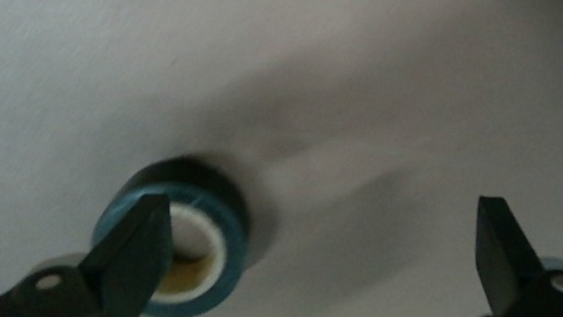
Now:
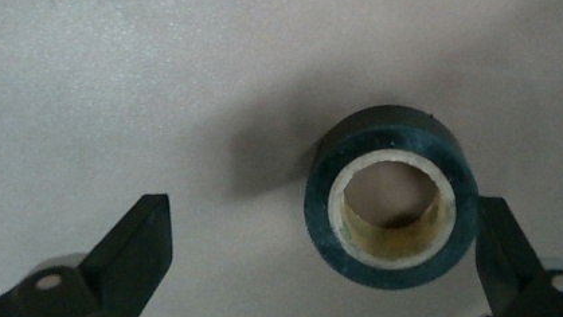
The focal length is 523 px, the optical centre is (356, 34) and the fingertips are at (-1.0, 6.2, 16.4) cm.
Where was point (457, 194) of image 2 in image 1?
[229, 251]
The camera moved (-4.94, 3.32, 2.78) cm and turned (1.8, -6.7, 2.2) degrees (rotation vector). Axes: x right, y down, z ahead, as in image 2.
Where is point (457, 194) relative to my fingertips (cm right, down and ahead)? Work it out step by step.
Same point in image 1: (229, 251)
Lens distortion: small
Without the rotation = (229, 251) rotated by (-1.8, 6.7, -2.2) degrees = (300, 269)
Parallax in x = 300 - 457 = -157 px
Pixels from centre = 300 - 356 = -56 px
Depth = (focal length · move right - pixels from centre · move ahead) / parallax = (523 · (-4.94) - (-56) · 2.78) / (-157) = (-2583.62 - (-155.68)) / (-157) = -2427.94 / (-157) = 15.5 cm
Right of the camera = (x - centre x) · depth / focal length = (457 - 356) · 15.5 / 523 = 3.0 cm
Down from the camera = (y - centre y) · depth / focal length = (194 - 34) · 15.5 / 523 = 4.7 cm
Offset = (right, down, depth) - fingertips = (3.0, 4.7, 15.5) - (-1.0, 6.2, 16.4) = (4.0, -1.5, -0.9) cm
Between the fingers? maybe
